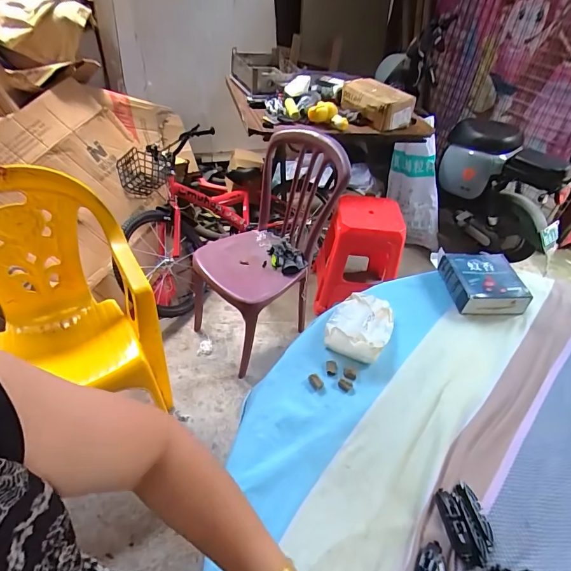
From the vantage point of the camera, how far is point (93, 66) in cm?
194.5

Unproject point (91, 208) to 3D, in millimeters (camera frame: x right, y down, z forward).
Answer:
(-637, -254, 1255)

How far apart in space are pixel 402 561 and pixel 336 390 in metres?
0.245

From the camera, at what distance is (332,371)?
663 millimetres

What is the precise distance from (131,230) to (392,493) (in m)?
1.678

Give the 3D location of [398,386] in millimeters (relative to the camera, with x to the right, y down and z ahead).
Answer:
(195, 174, 658)

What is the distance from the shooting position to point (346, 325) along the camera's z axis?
70.7 centimetres

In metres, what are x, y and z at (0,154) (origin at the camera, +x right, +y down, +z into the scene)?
(-1.248, -0.572, 1.669)

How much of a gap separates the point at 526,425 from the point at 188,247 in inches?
70.99

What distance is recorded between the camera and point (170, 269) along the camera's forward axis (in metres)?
1.903

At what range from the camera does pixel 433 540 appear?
48.6cm

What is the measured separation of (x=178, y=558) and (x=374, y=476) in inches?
36.84

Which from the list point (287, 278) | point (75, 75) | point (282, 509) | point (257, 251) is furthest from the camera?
point (75, 75)

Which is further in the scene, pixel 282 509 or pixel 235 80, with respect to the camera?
pixel 235 80

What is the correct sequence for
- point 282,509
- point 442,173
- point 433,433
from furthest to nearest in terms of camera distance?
1. point 442,173
2. point 433,433
3. point 282,509

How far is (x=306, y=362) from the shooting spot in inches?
26.67

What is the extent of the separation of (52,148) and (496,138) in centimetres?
238.5

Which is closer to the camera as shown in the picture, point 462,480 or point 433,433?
point 462,480

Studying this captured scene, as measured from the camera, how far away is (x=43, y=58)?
2.146 meters

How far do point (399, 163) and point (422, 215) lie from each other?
1.205 feet

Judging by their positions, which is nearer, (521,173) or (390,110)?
(390,110)

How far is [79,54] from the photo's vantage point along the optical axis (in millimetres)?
2210

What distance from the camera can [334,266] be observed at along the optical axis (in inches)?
76.11
